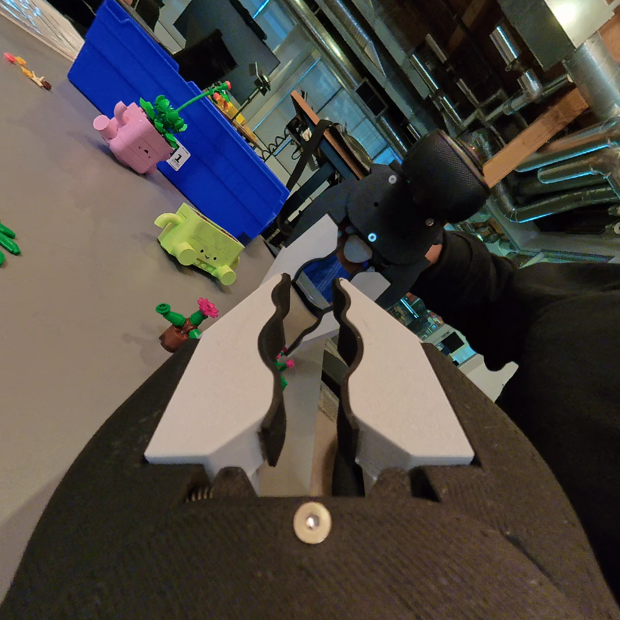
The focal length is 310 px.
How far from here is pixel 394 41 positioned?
3.94m

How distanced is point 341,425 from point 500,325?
211mm

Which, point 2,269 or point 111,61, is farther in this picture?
point 111,61

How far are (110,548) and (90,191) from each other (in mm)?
279

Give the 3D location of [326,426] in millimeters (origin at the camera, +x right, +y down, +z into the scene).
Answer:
(20, 131, 352)

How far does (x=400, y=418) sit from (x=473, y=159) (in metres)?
0.13

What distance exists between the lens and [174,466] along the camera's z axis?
0.06 meters

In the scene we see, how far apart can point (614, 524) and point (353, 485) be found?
0.563 feet

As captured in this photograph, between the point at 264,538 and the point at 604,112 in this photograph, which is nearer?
the point at 264,538

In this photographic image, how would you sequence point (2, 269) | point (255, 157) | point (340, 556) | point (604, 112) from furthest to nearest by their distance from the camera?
point (604, 112), point (255, 157), point (2, 269), point (340, 556)

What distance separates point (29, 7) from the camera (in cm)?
45.5

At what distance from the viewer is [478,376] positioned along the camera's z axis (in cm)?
276.5

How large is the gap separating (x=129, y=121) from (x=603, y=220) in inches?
160.49

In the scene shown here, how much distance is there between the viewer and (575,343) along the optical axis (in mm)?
272

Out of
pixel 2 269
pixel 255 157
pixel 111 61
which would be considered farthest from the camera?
pixel 255 157

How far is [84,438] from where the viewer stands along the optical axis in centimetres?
12.5

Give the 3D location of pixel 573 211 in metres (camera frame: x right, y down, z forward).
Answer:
(2.943, -1.089, 3.413)

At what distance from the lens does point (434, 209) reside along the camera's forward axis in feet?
0.51

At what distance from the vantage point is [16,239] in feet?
0.54

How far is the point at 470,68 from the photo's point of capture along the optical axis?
366.7 cm

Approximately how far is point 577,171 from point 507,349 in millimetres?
2964

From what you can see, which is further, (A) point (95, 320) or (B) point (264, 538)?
(A) point (95, 320)

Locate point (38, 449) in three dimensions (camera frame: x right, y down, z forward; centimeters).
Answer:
(-9.4, 4.8, 11.2)
